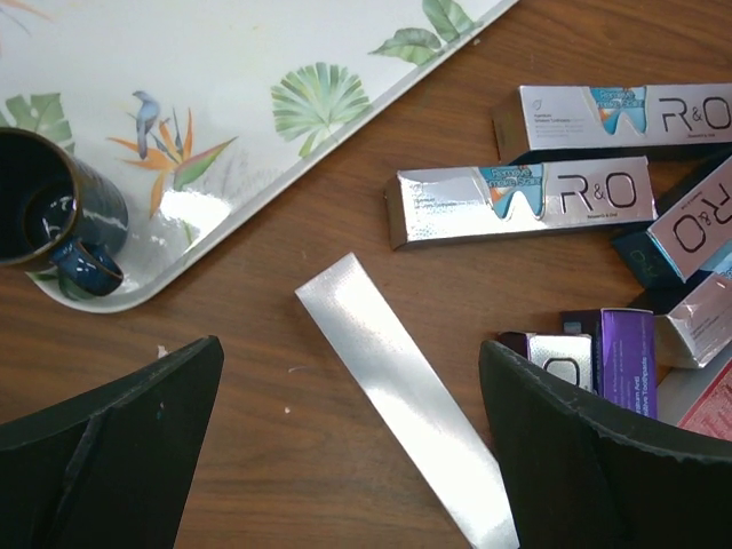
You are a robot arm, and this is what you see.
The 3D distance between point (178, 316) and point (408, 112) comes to 0.216 meters.
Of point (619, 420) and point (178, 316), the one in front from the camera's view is point (619, 420).
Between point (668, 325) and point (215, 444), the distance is 0.315 meters.
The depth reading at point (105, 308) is 0.262 meters.
